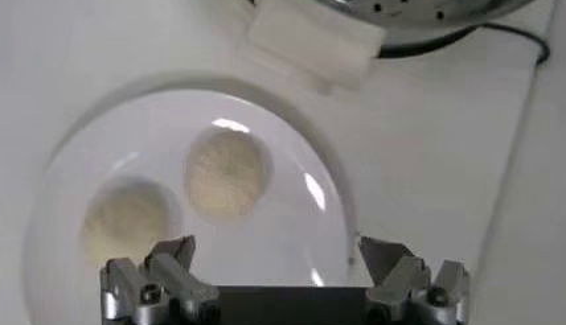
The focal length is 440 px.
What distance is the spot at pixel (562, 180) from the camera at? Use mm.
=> 530 mm
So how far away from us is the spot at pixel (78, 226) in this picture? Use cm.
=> 41 cm
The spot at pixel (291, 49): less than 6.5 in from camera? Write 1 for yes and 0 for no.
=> 0
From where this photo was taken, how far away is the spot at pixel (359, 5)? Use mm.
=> 337 mm
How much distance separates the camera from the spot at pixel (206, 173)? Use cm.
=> 43 cm
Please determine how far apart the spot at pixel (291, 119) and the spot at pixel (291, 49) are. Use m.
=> 0.20 m
